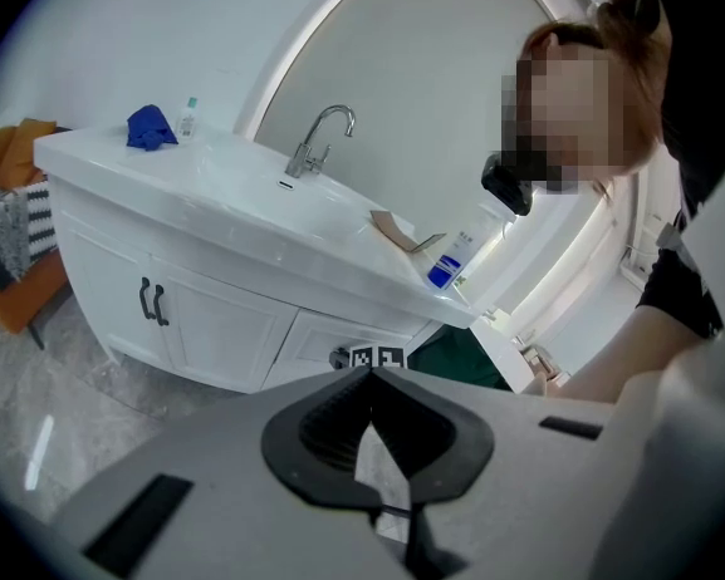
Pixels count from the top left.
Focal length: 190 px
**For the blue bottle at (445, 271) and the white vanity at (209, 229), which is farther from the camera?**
It's the blue bottle.

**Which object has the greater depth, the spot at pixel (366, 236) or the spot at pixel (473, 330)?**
Farther: the spot at pixel (473, 330)

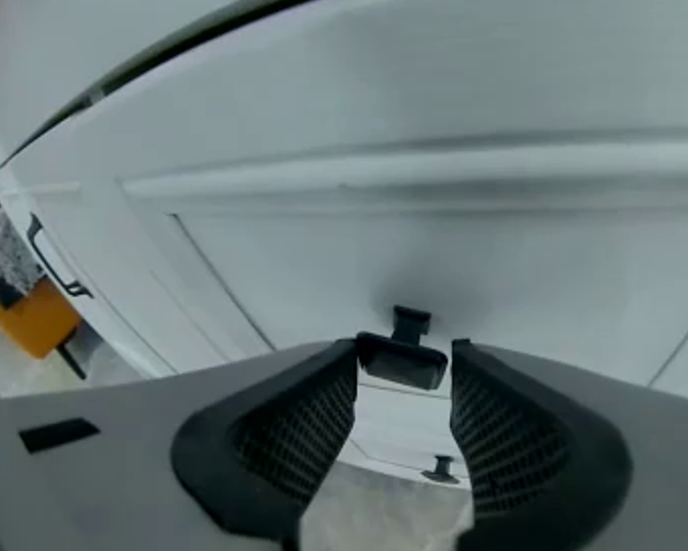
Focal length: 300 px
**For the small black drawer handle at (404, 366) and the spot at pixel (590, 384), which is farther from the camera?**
It's the small black drawer handle at (404, 366).

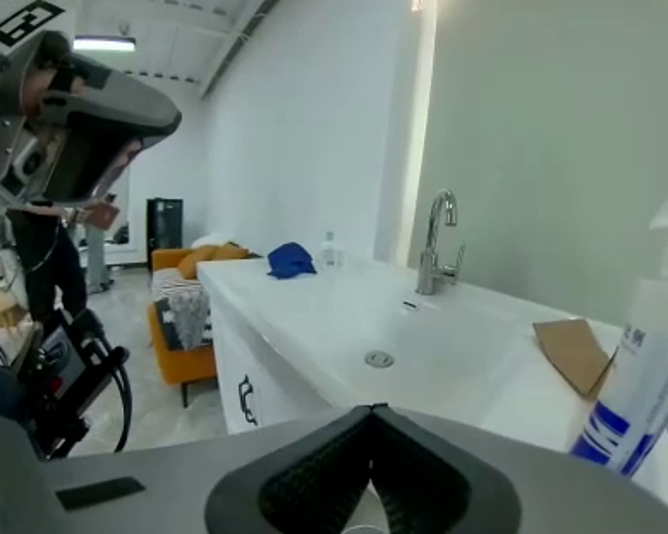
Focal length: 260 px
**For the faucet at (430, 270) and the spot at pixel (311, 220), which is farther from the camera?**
It's the spot at pixel (311, 220).

